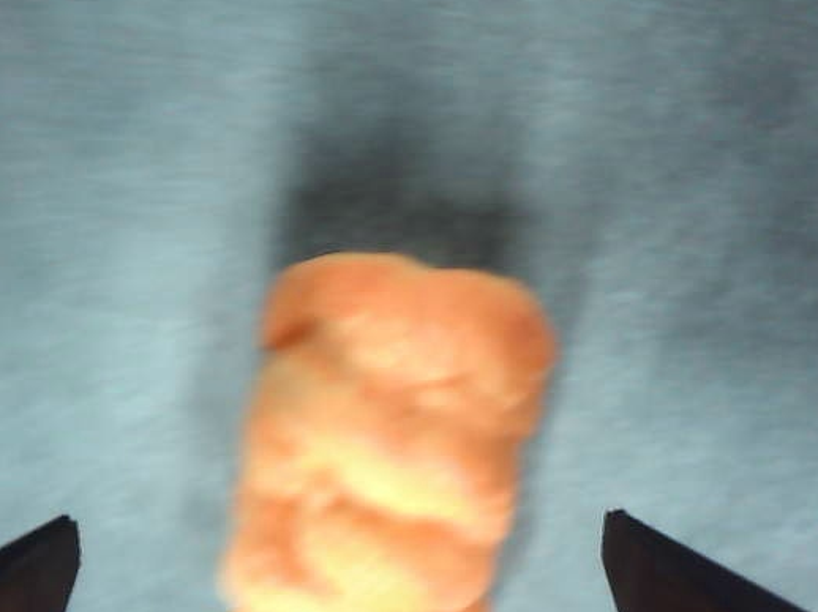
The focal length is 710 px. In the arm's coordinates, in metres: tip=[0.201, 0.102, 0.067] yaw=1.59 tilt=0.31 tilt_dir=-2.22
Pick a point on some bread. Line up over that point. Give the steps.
Bread: at (375, 511)
Where the gripper would land: (352, 523)
Error right in the image: about 0.003 m
Error up in the image: about 0.002 m
Image right, in the arm's axes = (cos(yaw), sin(yaw)) = (cos(1.59), sin(1.59)) = (-0.019, 1.000)
Image up, in the arm's axes = (-sin(yaw), cos(yaw)) = (-1.000, -0.019)
Move = error right * image right + error up * image up = 0.003 * (-0.019, 1.000) + 0.002 * (-1.000, -0.019) = (-0.002, 0.003) m
Target = tip + move = (0.201, 0.102) + (-0.002, 0.003) = (0.199, 0.105) m
Length of the move = sqrt((-0.002)^2 + 0.003^2) = 0.004 m
Lined up before the move (within 0.02 m)? 0.004 < 0.02, so yes
